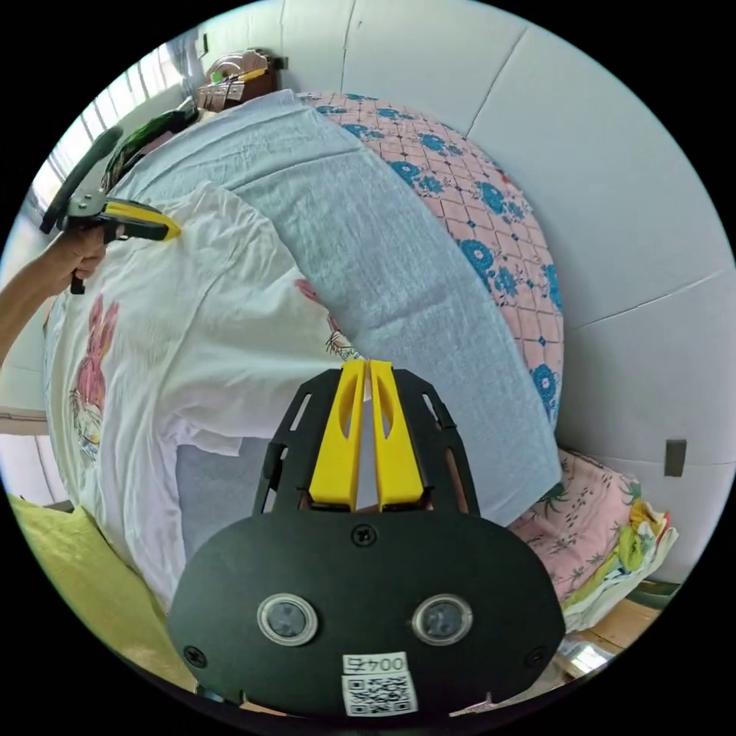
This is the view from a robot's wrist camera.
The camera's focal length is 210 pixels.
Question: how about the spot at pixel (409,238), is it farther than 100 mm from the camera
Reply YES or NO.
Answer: YES

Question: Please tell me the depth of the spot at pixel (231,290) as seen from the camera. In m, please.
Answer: Looks like 0.184 m.

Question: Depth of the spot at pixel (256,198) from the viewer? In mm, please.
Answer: Roughly 199 mm from the viewpoint.

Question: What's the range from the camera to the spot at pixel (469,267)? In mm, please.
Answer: The spot at pixel (469,267) sits about 213 mm away.

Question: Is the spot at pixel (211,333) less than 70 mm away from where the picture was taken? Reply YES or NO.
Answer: NO

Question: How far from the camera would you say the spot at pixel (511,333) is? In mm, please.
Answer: Estimated at 213 mm.

